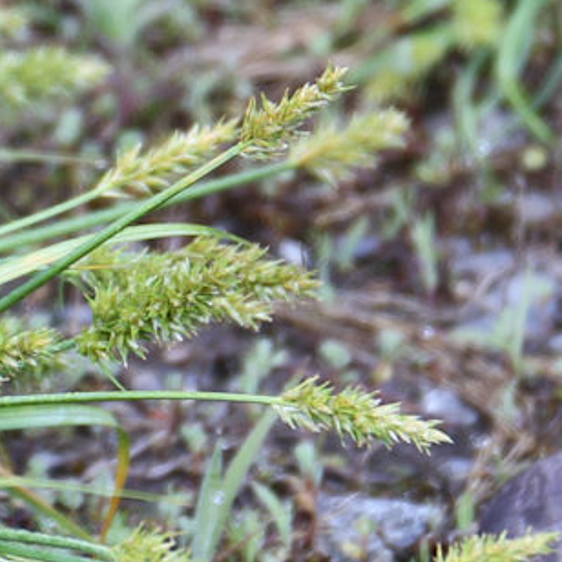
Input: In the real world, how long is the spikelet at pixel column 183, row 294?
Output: 3.7cm
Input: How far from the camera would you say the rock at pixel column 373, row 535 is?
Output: 33.2cm
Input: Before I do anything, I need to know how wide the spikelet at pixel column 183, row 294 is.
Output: 1.3cm
